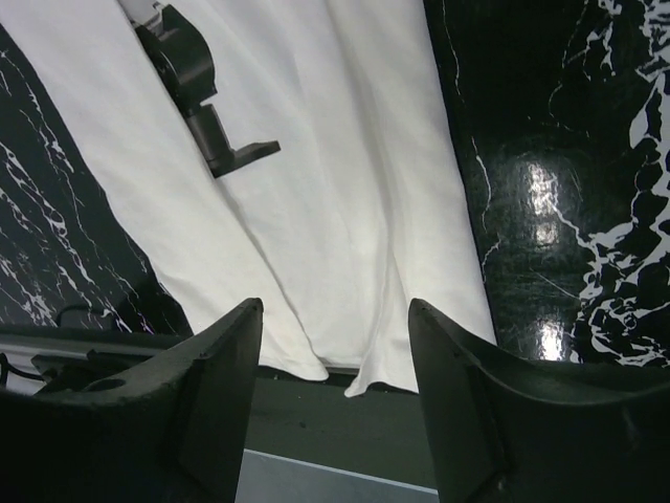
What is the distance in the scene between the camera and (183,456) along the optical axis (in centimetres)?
7.5

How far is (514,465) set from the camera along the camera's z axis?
6.2 centimetres

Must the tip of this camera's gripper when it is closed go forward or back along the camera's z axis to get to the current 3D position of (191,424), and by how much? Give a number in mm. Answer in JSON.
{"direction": "back", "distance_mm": 70}

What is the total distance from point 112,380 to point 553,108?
20.1cm

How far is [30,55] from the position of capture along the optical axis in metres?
0.282

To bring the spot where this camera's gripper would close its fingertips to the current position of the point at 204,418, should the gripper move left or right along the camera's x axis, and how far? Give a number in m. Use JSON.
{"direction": "left", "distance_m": 0.027}

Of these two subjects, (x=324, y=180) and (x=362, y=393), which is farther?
(x=362, y=393)

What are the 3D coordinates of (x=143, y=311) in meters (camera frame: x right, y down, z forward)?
(-0.195, 0.056, 0.407)

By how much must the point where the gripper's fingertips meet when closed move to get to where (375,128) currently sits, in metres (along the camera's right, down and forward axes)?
(0.021, -0.087, 0.068)

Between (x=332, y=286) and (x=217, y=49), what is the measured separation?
6.50 inches

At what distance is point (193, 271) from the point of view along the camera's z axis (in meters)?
0.336

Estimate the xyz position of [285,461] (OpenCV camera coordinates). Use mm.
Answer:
(-60, 226, 449)

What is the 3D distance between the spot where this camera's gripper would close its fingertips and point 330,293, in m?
0.148

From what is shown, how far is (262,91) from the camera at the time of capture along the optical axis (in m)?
0.234

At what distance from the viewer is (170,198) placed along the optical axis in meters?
0.299

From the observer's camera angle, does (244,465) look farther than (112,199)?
Yes

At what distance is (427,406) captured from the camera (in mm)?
121

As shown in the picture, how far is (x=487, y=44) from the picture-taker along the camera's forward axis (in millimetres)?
183

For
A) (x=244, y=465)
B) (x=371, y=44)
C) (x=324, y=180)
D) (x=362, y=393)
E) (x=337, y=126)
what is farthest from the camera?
(x=244, y=465)

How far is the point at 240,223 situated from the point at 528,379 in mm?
247

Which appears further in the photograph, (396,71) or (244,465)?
(244,465)

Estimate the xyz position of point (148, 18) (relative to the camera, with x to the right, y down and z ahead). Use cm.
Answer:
(-11.2, -13.9, 23.7)

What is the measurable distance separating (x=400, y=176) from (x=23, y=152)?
0.333 m

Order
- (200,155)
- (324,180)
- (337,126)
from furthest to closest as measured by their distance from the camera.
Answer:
(200,155)
(324,180)
(337,126)

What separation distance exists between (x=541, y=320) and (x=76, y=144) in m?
0.339

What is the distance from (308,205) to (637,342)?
0.208 metres

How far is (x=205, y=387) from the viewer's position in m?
0.087
